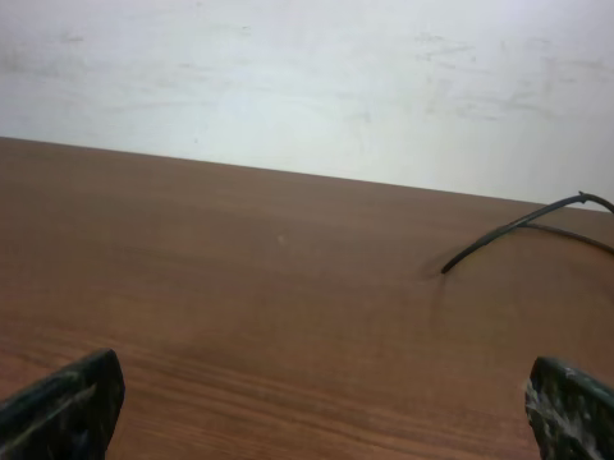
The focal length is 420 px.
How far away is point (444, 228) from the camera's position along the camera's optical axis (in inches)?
20.03

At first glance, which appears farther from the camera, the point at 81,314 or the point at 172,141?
the point at 172,141

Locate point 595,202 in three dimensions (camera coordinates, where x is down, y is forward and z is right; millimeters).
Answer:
(-38, 556, 404)

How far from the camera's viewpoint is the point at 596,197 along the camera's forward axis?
1.804 feet

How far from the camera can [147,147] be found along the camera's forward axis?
0.700 metres

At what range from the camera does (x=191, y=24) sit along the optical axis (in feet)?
1.919

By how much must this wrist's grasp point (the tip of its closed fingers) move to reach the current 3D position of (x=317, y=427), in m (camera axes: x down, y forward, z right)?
(0.096, 0.178, 0.003)

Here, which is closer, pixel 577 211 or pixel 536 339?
pixel 536 339

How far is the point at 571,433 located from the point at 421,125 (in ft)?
1.762

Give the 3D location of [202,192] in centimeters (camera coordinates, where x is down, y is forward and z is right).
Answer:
(-5.3, 58.5, -14.4)

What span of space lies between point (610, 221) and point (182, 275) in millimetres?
550

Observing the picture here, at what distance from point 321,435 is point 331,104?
0.448 meters

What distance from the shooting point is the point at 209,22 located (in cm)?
57.7

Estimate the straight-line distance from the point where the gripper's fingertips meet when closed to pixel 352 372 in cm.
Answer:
23.2

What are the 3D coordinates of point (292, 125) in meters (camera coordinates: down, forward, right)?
(-0.155, 0.619, -0.021)

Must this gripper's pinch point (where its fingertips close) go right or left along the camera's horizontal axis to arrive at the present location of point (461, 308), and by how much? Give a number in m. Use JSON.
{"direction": "right", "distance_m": 0.138}

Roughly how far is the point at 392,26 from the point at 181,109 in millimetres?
338

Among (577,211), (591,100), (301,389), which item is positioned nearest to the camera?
(301,389)

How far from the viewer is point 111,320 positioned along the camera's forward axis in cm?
35.9

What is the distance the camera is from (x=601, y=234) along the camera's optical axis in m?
0.505

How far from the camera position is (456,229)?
0.509 m

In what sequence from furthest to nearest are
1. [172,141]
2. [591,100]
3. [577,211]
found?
[172,141] > [577,211] > [591,100]

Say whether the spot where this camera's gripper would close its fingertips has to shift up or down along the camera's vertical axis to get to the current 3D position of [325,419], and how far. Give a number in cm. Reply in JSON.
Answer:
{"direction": "down", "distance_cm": 9.3}

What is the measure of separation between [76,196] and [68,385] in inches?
21.92

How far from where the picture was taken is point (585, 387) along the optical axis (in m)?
0.074

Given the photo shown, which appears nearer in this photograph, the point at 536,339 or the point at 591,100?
the point at 536,339

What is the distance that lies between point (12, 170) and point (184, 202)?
0.294m
